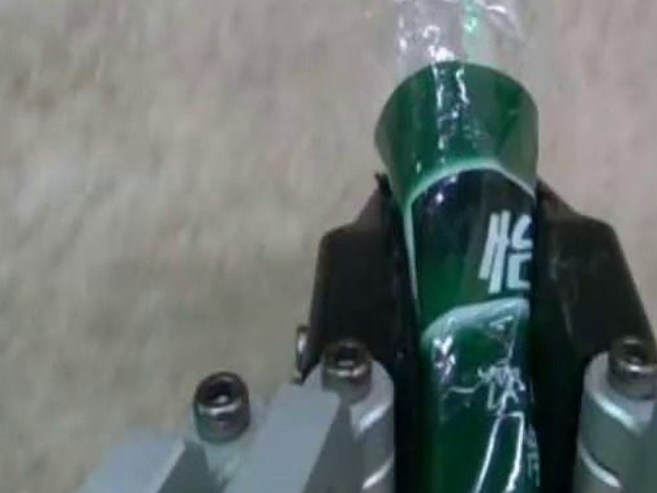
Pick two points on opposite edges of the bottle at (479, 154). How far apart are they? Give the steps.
True span ≈ 2.8 cm
Opposite edges: (383, 160), (536, 152)
Span in pixels = √((536 − 383)² + (160 − 152)²) = 153 px
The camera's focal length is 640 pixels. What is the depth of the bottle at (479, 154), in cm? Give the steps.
Depth = focal length × true span / span in pixels = 640 × 2.8 / 153 = 11.7 cm
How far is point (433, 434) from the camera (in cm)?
9.8
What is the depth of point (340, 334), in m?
0.10
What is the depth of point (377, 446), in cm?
8.6
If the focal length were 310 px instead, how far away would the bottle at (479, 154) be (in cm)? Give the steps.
Depth = focal length × true span / span in pixels = 310 × 2.8 / 153 = 5.7 cm
